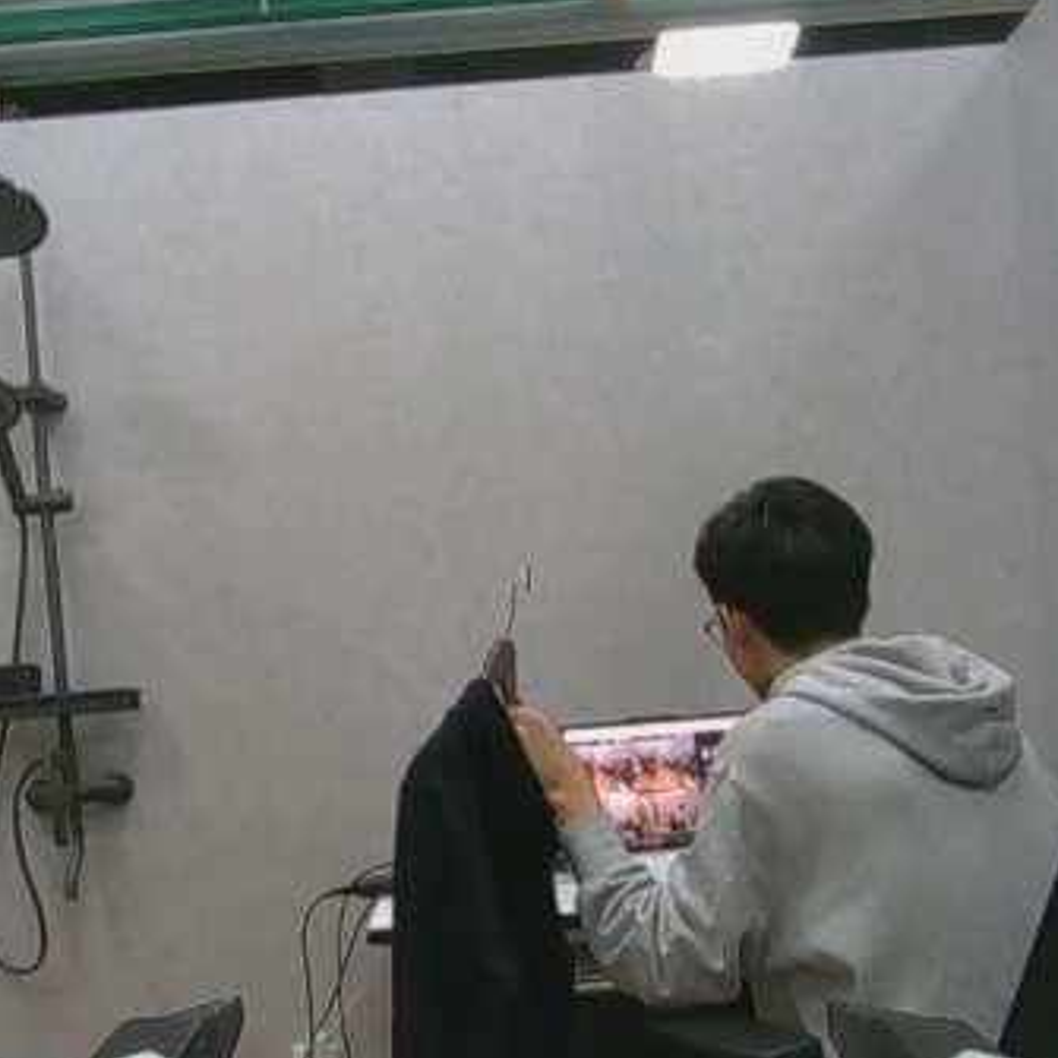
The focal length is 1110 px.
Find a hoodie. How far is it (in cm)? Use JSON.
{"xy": [882, 832], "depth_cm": 108.2}
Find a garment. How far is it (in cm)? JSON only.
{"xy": [481, 952], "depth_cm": 108.5}
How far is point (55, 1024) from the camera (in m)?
2.003
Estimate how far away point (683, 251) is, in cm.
207.2
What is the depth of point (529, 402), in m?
2.045
